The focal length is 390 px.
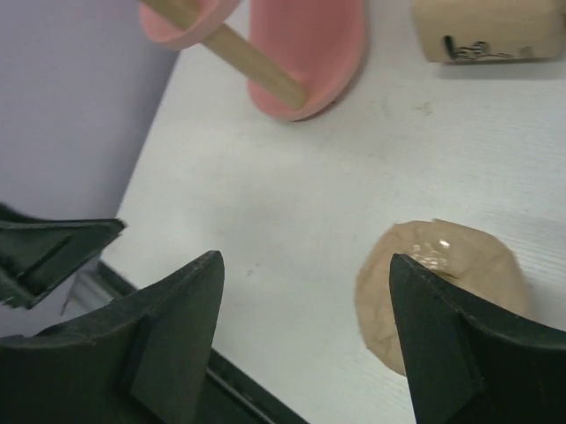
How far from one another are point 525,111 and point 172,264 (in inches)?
19.79

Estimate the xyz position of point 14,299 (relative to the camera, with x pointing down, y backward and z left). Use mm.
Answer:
(68, -311, 206)

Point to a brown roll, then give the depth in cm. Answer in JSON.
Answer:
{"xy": [469, 259], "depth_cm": 22.4}

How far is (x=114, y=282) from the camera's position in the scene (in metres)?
0.696

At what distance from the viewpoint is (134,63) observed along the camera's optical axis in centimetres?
72.5

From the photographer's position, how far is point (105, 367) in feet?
0.216

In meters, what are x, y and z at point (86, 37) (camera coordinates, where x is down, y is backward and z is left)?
(-0.291, -0.661, 0.326)

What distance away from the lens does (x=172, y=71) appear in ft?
2.558

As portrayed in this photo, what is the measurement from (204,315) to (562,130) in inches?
13.29

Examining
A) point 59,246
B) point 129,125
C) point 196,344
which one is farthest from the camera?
point 129,125

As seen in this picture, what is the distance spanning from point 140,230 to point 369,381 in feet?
1.544

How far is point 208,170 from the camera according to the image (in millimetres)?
600

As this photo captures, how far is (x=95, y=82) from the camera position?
27.10 inches

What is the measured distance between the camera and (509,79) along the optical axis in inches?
13.61

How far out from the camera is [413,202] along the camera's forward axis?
1.240 ft

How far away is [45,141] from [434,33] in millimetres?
620

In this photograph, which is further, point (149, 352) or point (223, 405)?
point (223, 405)
